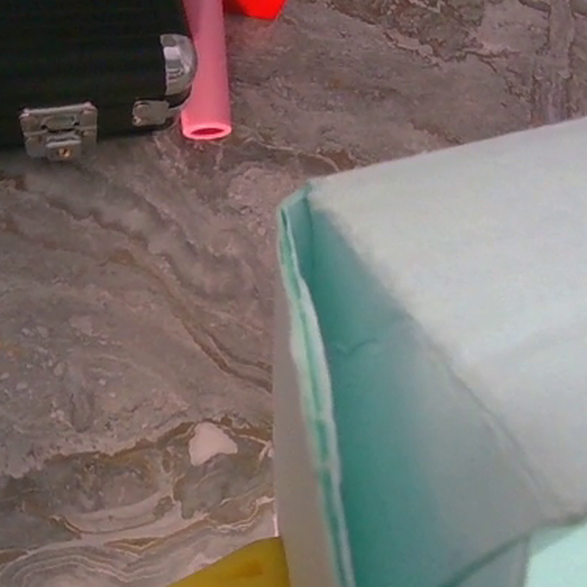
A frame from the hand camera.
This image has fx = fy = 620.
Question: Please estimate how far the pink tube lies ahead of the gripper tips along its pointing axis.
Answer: 0.215m along the approach axis.

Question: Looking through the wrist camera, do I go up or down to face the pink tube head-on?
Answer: Up in the wrist-cam view.

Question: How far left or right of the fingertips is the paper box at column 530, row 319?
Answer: Roughly 0.025m right for the paper box.

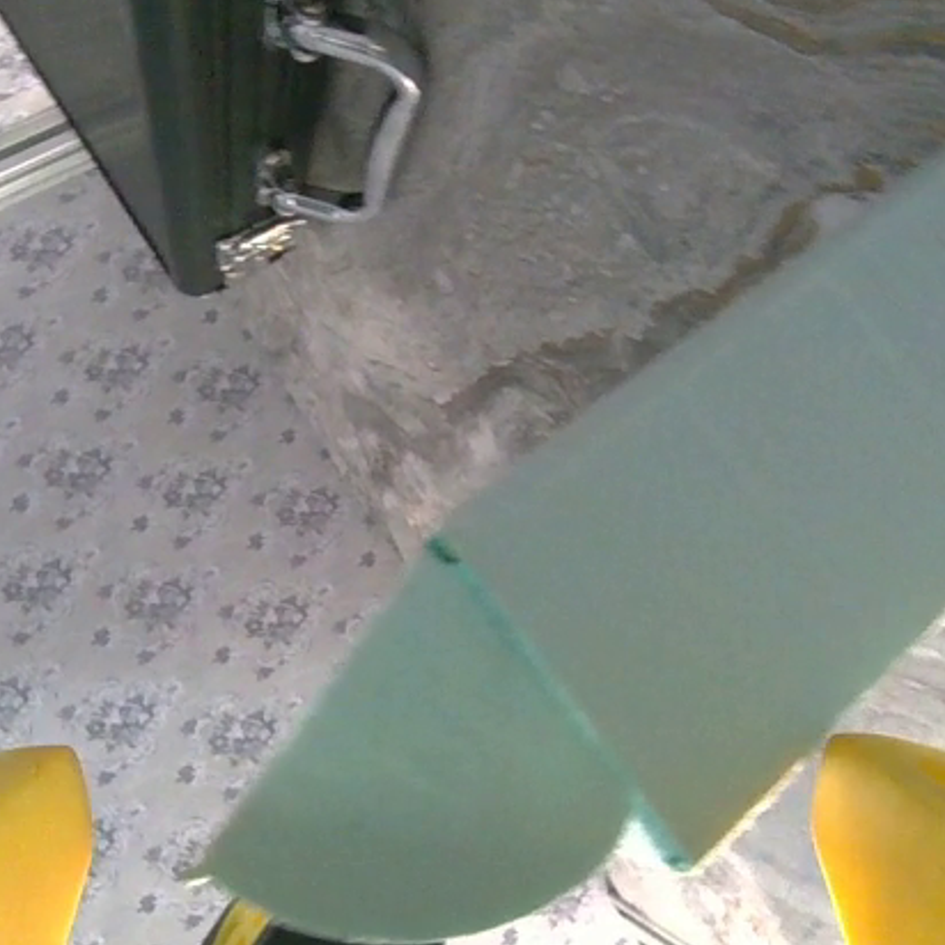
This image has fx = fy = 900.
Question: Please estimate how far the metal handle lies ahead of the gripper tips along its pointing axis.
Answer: 0.187m along the approach axis.

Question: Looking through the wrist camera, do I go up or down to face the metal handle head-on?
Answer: Up in the wrist-cam view.

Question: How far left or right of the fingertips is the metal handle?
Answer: Roughly 0.038m left for the metal handle.

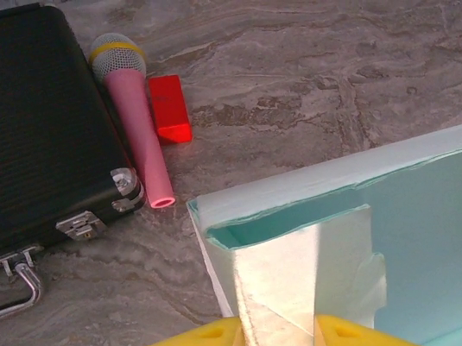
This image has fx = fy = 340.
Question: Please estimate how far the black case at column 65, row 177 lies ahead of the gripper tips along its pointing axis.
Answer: 0.160m along the approach axis.

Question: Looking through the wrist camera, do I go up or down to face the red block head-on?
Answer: Up in the wrist-cam view.

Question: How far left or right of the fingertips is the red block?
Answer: Roughly 0.106m left for the red block.

